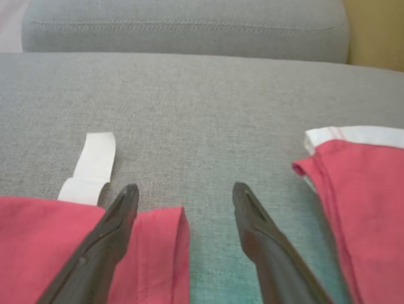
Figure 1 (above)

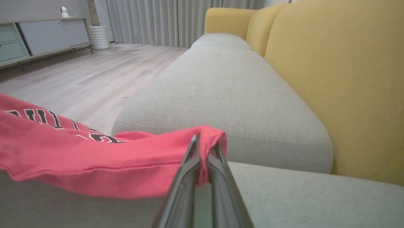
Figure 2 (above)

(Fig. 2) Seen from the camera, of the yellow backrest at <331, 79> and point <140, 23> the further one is point <140, 23>.
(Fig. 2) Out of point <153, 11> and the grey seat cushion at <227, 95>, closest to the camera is the grey seat cushion at <227, 95>.
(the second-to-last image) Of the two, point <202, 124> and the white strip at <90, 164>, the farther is point <202, 124>.
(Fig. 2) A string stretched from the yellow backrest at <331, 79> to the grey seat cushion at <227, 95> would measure 11 in.
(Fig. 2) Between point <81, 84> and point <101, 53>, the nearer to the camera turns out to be point <81, 84>.
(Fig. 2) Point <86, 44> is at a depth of 87 in.
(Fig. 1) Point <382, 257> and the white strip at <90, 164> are 6 in apart.
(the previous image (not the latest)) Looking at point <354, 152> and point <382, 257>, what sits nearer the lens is point <382, 257>.
